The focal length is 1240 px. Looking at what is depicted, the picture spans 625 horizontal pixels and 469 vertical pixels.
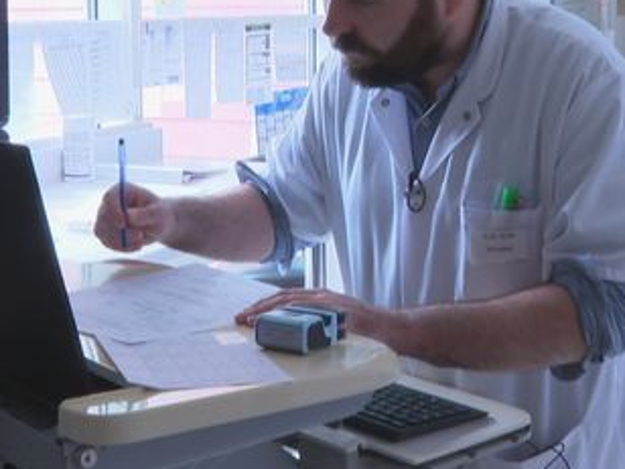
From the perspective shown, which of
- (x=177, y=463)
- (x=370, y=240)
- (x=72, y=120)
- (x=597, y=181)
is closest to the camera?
(x=177, y=463)

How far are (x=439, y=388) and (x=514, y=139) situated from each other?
45 cm

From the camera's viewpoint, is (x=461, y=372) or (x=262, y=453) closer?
(x=262, y=453)

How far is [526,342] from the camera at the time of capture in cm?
157

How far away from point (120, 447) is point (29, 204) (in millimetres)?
222

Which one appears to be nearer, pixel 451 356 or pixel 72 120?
pixel 451 356

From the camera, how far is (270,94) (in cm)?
469

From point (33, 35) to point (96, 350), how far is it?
240cm

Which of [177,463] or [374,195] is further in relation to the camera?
[374,195]

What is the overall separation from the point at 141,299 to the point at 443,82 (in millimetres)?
705

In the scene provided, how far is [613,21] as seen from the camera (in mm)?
6872

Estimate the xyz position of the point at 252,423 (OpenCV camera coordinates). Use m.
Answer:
(-0.05, 0.16, 1.09)

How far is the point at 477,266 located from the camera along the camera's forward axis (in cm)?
178

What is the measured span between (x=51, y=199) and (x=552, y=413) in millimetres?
1689

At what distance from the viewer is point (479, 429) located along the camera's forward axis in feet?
4.54

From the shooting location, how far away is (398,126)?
188 centimetres

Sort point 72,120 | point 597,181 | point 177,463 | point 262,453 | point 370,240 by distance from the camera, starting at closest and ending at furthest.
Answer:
1. point 177,463
2. point 262,453
3. point 597,181
4. point 370,240
5. point 72,120

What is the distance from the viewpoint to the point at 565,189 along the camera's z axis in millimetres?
1700

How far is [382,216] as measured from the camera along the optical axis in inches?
76.0

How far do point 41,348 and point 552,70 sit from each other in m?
0.92

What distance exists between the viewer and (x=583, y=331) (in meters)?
1.61

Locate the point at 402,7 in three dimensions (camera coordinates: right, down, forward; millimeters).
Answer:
(127, -318, 1717)

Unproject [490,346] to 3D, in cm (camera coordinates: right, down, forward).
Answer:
(22, 14, 154)
